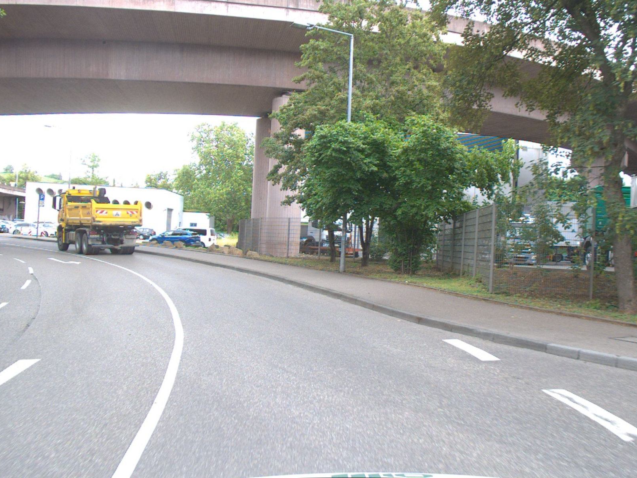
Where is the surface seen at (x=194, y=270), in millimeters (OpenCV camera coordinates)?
(-4855, 1165, 25462)

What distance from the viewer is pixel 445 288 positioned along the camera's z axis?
55.1 feet

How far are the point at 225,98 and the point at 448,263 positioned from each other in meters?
19.6

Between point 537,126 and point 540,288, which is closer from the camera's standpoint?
point 540,288

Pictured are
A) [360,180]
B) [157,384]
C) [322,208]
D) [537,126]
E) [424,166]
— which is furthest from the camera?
[537,126]

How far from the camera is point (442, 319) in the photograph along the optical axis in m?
10.6

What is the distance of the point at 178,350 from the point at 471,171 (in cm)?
1595

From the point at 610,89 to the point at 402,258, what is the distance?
1249cm

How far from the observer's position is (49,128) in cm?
5053

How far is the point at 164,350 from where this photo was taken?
8556 millimetres

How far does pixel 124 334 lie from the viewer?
1003 centimetres

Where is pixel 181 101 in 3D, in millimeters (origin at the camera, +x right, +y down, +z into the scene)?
(-8269, -7940, 39320)

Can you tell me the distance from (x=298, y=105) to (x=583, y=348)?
777 inches

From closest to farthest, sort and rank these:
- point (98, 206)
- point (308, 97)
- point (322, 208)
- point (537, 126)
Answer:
1. point (322, 208)
2. point (308, 97)
3. point (98, 206)
4. point (537, 126)

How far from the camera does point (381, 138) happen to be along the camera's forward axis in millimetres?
20745

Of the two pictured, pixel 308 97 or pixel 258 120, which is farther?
pixel 258 120

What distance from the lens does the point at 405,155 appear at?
66.2 feet

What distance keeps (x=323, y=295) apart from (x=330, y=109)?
10608mm

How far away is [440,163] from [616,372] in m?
13.1

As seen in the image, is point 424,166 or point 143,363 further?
point 424,166

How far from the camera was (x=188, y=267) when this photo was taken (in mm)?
27294

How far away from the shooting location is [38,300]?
1464 centimetres

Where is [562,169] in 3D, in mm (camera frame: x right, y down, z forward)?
(4792, -1300, 12399)
